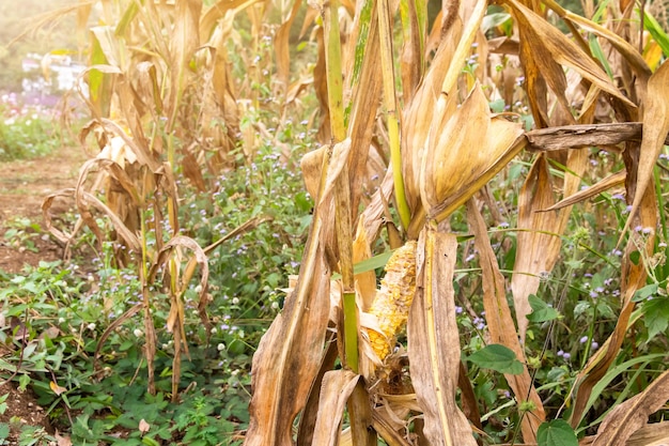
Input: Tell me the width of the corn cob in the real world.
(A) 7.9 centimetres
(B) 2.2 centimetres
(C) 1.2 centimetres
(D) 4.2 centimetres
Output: (D) 4.2 centimetres
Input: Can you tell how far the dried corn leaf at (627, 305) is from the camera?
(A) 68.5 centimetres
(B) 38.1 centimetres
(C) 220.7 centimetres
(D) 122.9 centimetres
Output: (D) 122.9 centimetres
